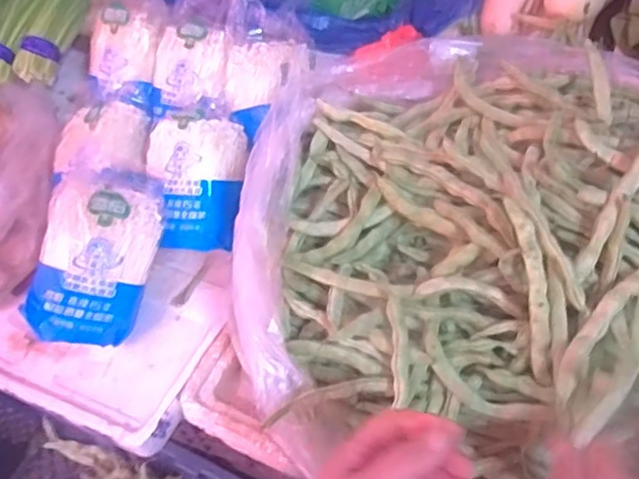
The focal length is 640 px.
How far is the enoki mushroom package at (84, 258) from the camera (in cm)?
63.8
